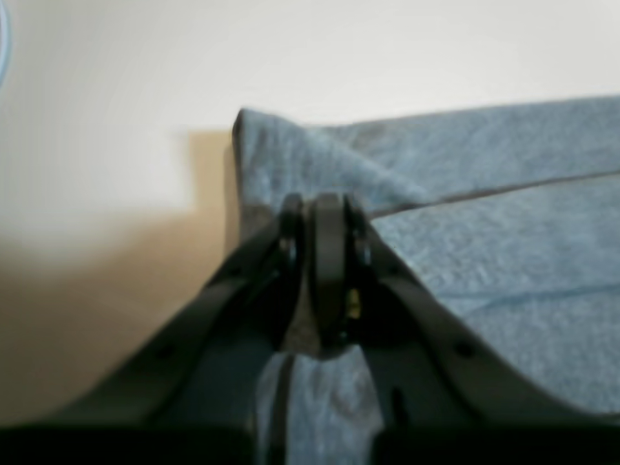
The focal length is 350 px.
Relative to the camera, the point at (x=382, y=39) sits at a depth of 19 cm.
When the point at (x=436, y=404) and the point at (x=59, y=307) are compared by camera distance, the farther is the point at (x=59, y=307).
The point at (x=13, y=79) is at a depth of 19 cm.
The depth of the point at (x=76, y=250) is 18 cm.
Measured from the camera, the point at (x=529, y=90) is 19 cm away.
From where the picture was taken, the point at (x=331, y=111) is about 19 cm away.
